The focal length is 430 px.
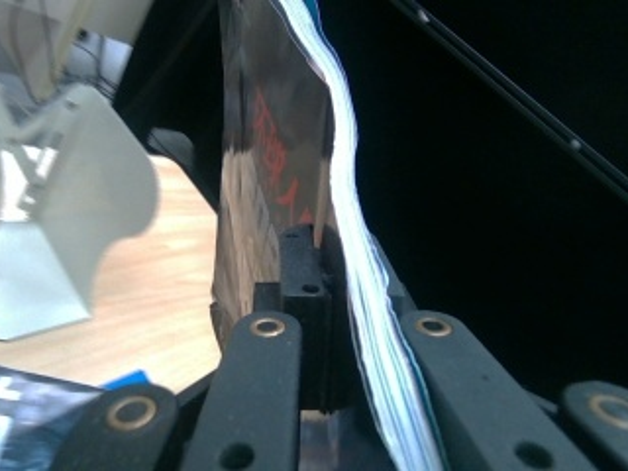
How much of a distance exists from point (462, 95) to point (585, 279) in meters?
0.553

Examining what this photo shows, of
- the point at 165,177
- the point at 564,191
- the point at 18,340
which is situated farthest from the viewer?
the point at 564,191

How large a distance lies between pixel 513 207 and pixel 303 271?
116.9 cm

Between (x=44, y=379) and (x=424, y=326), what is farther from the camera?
(x=44, y=379)

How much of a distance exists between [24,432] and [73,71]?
192.3 centimetres

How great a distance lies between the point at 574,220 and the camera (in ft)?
3.530

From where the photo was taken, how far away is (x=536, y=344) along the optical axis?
3.766ft

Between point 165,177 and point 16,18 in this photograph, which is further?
point 16,18

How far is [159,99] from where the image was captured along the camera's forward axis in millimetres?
1539

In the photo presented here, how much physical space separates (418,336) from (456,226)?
120.3cm

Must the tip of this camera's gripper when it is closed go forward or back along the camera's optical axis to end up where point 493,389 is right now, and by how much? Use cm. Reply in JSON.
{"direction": "back", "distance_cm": 5.4}

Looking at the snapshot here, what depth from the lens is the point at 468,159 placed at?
1.177 metres

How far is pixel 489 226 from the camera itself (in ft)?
3.840

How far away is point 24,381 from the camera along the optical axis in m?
0.274

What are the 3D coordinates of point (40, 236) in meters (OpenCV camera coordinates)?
(-0.286, 0.001, 0.421)

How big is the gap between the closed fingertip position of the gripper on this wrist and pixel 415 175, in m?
1.191

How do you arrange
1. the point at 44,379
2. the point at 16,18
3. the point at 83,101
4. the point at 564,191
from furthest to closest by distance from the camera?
the point at 16,18
the point at 564,191
the point at 83,101
the point at 44,379

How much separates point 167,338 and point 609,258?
1045 millimetres

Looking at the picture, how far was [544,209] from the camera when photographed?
1.102m

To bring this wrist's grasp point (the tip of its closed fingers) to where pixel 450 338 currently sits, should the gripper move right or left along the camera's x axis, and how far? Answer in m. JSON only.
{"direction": "right", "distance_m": 0.022}

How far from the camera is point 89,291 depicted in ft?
1.306

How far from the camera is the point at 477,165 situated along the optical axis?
1165mm

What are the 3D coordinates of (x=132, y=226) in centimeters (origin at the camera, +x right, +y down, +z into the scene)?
(-15.8, -0.8, 35.9)

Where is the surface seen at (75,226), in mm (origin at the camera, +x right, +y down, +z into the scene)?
(-233, -9, 396)

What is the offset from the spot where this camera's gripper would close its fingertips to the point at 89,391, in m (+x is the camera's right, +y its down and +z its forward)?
(-0.165, 0.107, 0.185)

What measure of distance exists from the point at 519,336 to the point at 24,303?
3.783 feet

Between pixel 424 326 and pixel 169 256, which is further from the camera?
pixel 169 256
